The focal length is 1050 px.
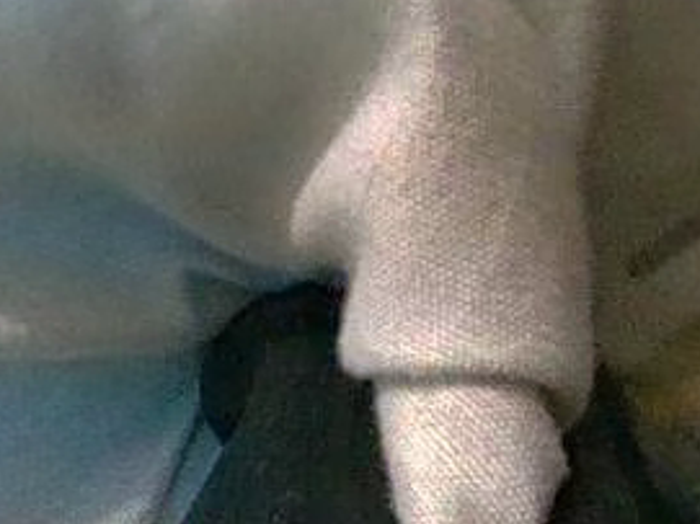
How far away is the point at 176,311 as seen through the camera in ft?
0.284

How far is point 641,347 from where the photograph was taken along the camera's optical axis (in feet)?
0.313

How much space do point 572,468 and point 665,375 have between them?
0.113 ft

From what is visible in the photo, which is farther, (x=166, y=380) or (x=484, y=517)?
(x=166, y=380)

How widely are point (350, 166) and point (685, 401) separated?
0.047 metres

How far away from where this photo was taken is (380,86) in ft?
0.211

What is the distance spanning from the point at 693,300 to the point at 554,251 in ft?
0.113

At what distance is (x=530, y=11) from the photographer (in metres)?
0.075

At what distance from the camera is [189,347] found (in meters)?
0.091

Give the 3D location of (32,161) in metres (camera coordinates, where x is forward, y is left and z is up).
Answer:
(0.073, 0.022, 0.007)

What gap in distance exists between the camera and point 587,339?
67mm

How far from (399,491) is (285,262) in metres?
0.021

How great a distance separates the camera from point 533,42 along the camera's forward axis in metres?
0.070

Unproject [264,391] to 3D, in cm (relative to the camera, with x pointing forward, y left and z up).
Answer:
(6.9, 0.6, -0.8)

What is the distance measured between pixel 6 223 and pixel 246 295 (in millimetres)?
19

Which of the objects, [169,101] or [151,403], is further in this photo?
[151,403]

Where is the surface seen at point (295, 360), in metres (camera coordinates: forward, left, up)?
(0.070, 0.004, -0.007)

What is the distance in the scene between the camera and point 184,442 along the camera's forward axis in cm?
9.4

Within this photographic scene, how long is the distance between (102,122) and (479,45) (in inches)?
1.01

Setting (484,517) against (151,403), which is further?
(151,403)

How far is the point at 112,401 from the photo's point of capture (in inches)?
3.62
